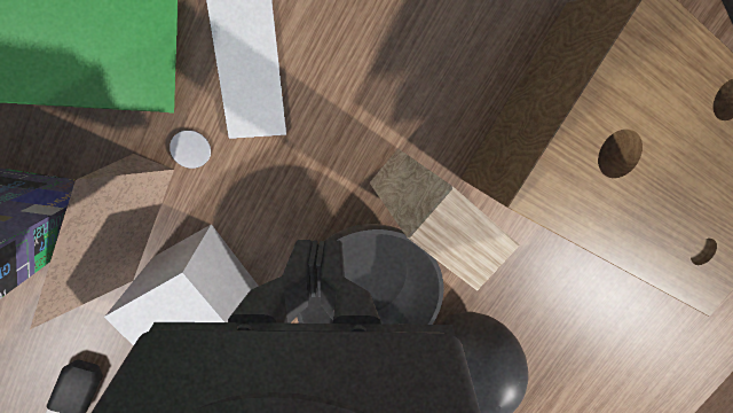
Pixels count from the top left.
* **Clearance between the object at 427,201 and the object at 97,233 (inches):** 4.3
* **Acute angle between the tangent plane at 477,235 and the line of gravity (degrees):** 90
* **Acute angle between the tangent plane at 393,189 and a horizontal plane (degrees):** 90
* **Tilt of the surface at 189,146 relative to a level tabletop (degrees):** 0
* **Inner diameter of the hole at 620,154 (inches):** 1.0
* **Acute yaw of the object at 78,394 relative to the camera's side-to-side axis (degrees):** 60
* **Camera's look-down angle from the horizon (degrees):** 69
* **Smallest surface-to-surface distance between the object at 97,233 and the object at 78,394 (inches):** 2.4
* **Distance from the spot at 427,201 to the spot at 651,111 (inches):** 4.8
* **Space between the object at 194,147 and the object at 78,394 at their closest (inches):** 5.5
